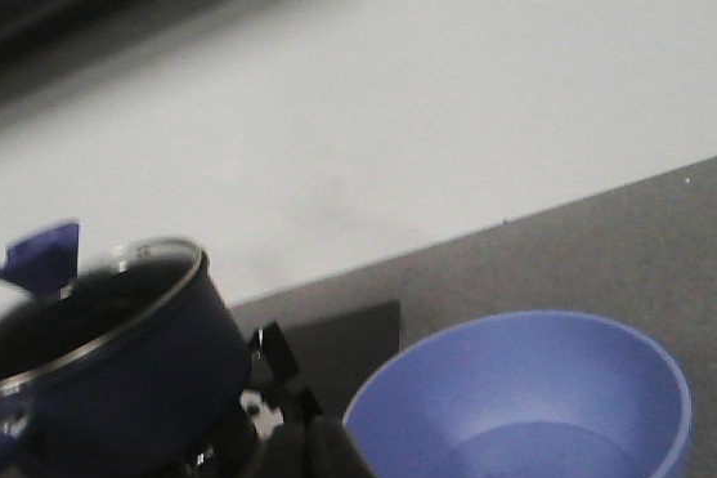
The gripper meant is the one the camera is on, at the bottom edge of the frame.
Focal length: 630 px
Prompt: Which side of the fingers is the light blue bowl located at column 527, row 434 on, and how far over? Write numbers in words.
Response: Right by twelve centimetres.

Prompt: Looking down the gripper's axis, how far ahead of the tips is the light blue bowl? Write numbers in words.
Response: Nineteen centimetres.

